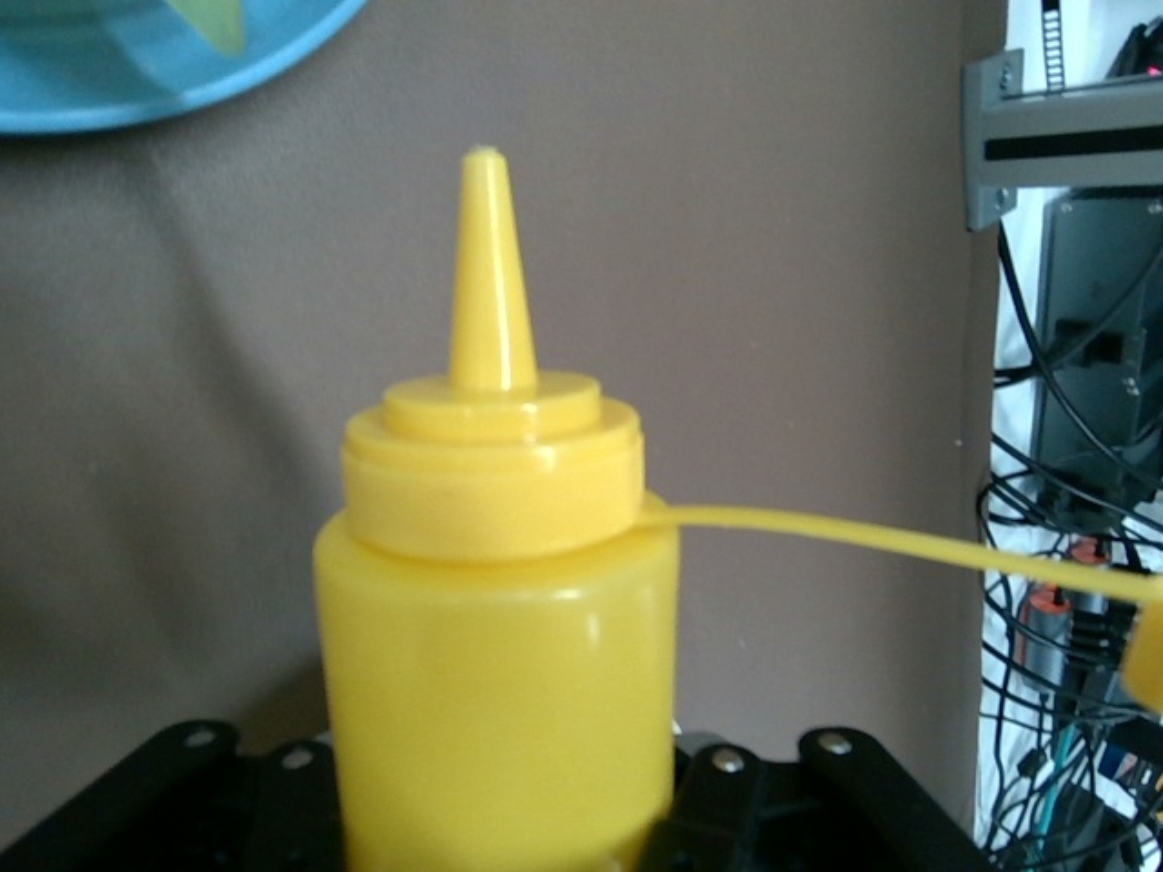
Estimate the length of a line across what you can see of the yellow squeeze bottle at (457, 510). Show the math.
Physical size ≈ 3.9 cm
Edge pixels: (346, 510), (642, 510)
Size in pixels = 642 − 346 = 296 px
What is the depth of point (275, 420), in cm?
18.4
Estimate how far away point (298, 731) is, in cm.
20.8
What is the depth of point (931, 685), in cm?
50.0
